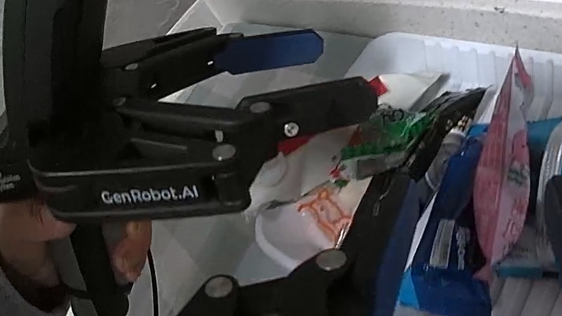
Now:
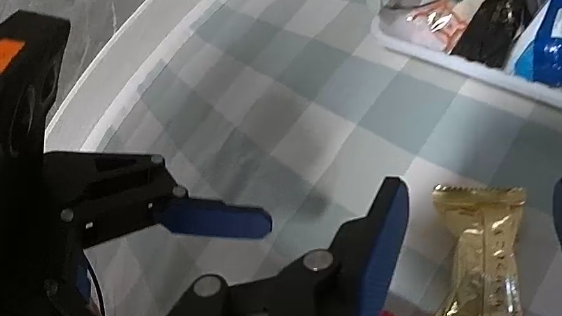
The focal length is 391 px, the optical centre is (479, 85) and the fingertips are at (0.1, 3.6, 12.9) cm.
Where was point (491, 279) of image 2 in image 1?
out of view
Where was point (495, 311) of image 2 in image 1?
out of view
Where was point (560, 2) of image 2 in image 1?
[444, 206]
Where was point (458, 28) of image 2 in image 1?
[343, 222]
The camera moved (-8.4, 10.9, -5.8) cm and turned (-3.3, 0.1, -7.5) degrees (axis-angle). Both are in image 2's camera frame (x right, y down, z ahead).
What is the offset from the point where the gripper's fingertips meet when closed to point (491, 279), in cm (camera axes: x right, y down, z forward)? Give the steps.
Same point in image 1: out of view, so can't triangulate
Depth by eye ≈ 17.4 cm
Right of the camera ≈ 0.6 cm
Down from the camera ≈ 9.4 cm
Offset = (right, down, depth) - fingertips = (0.6, 9.4, 17.4) - (0.1, 3.6, 12.9) = (0.5, 5.8, 4.5) cm
Between the fingers? no
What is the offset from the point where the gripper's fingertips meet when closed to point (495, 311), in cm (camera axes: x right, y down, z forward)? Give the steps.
Same point in image 1: out of view, so can't triangulate
Depth by eye ≈ 16.7 cm
Right of the camera ≈ 0.8 cm
Down from the camera ≈ 10.9 cm
Offset = (right, down, depth) - fingertips = (0.8, 10.9, 16.7) - (0.1, 3.6, 12.9) = (0.7, 7.3, 3.8) cm
Between the fingers? no
